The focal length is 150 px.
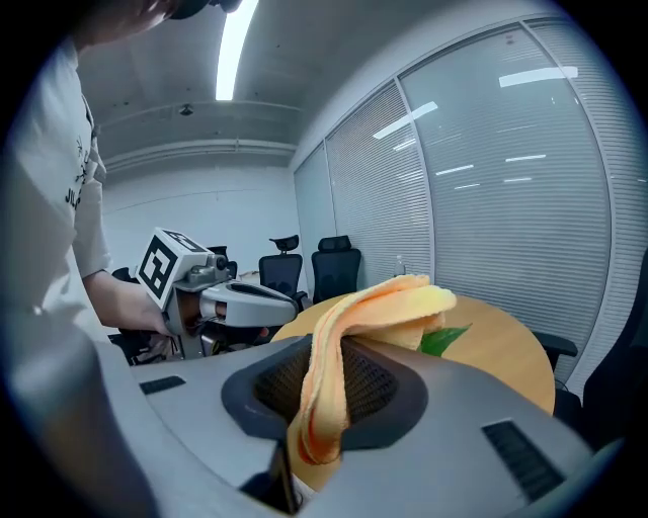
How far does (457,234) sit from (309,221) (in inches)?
75.87

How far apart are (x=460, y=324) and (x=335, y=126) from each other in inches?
78.96

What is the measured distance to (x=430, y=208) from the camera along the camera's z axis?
867 millimetres

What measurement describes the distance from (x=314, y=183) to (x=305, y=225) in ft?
2.244

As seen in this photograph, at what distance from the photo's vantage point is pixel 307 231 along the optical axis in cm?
241.7

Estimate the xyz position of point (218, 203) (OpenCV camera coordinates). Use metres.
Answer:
(-1.806, -0.906, 2.143)

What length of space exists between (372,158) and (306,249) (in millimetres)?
1718

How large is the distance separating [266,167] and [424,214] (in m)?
2.735

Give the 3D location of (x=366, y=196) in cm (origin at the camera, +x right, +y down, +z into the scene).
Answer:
(35.0, -56.4, 131.9)

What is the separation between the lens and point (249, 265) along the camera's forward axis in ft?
7.954

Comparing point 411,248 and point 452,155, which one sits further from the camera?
point 411,248

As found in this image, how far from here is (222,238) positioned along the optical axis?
2.208 m

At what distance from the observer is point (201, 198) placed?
6.594ft

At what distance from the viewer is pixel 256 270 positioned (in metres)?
2.479

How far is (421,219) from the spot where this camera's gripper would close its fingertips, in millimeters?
1106

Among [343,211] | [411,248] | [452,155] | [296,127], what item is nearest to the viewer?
[452,155]

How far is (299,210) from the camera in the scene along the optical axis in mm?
2557

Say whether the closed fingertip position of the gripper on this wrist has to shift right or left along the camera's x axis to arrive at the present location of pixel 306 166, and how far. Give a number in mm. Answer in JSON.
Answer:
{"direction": "left", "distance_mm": 318}

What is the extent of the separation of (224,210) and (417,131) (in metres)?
2.728

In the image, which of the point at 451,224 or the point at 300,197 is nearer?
the point at 451,224

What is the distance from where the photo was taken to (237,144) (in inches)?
69.74

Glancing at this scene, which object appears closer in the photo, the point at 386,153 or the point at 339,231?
the point at 386,153

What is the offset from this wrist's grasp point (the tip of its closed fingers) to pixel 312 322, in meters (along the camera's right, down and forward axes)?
(-0.059, 0.226, 0.534)

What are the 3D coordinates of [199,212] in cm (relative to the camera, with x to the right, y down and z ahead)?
(-206.9, -74.1, 201.3)

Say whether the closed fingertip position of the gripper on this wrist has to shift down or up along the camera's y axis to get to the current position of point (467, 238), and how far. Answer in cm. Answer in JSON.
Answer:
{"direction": "up", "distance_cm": 17.2}

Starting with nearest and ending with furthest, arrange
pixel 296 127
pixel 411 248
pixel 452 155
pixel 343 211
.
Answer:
pixel 452 155 < pixel 411 248 < pixel 343 211 < pixel 296 127

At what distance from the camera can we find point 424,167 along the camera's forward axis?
0.834m
